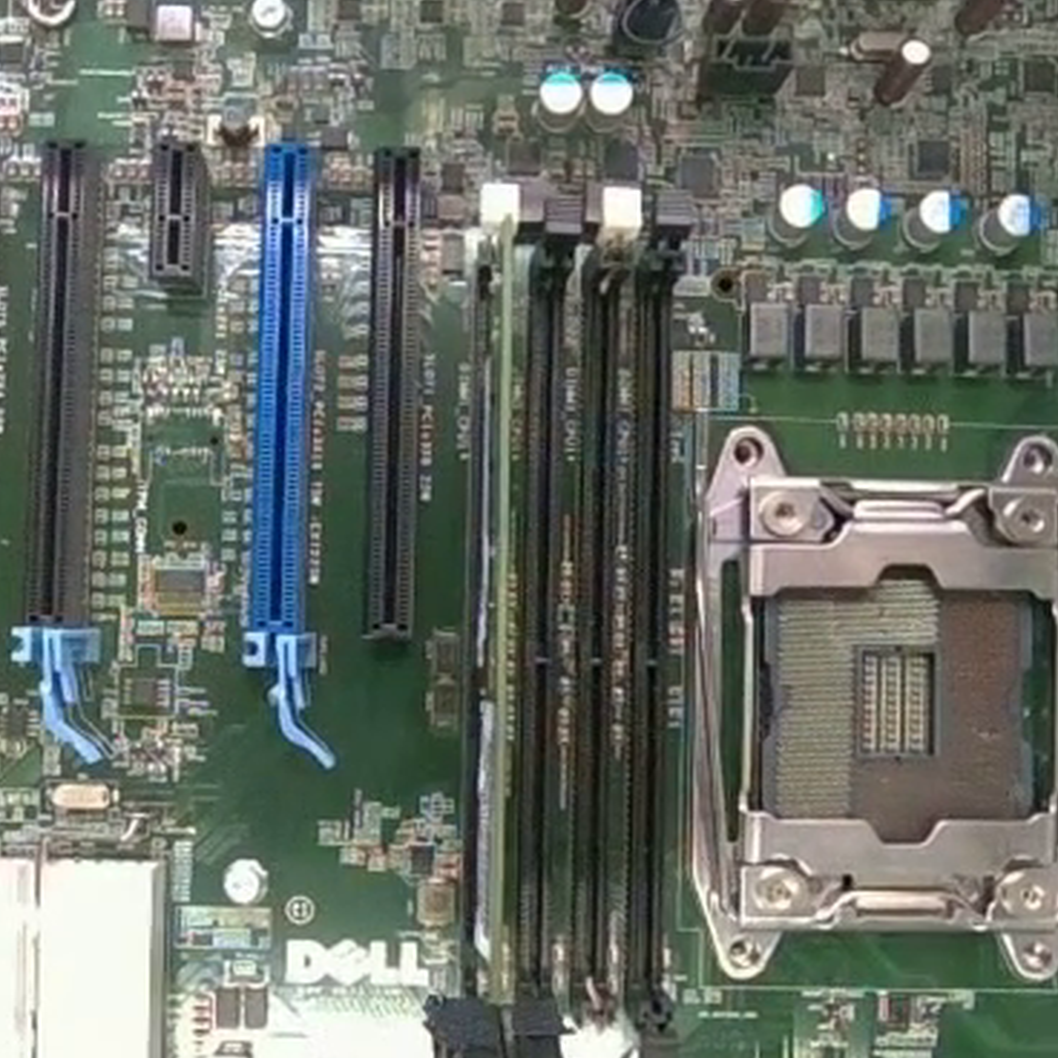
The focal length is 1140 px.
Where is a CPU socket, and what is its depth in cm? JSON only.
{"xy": [898, 702], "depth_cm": 21.3}
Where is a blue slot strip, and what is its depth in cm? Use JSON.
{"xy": [280, 645], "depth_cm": 20.2}
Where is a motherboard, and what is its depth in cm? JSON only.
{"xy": [619, 467], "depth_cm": 21.5}
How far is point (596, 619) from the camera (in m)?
0.213
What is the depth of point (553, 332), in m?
0.215
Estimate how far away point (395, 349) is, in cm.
21.2
